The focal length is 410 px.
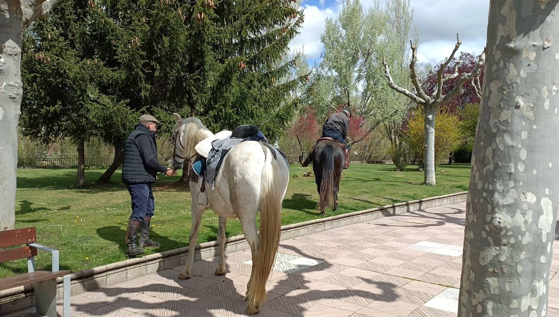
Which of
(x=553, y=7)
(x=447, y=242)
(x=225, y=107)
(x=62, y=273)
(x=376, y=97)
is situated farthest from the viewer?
(x=376, y=97)

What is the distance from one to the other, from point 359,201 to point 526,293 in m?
10.4

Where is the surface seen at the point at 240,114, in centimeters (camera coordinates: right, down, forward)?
(-138, -155, 1450)

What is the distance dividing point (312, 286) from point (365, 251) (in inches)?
82.9

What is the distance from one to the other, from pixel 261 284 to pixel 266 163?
126cm

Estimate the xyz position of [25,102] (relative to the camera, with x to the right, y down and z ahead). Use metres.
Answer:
(-9.37, -2.07, 14.83)

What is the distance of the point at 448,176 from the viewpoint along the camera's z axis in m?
22.6

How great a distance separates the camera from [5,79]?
19.4ft

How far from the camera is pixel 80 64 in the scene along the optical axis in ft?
43.9

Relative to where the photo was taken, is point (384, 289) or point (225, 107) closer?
point (384, 289)

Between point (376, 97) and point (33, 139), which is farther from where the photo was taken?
point (376, 97)

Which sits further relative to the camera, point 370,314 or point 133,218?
point 133,218

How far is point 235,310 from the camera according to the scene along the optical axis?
14.1 feet

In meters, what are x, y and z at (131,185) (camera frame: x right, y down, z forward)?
(-2.16, 0.40, 5.89)

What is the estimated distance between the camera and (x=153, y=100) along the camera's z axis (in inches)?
601

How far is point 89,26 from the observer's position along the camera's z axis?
14590mm

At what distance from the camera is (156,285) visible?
16.7ft

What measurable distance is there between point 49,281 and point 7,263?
1795 mm

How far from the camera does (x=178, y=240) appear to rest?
22.7 feet

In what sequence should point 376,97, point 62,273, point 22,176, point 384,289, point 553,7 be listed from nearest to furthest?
point 553,7, point 62,273, point 384,289, point 22,176, point 376,97

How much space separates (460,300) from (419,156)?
2698 centimetres

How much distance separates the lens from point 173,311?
168 inches

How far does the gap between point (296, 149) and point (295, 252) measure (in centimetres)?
3739
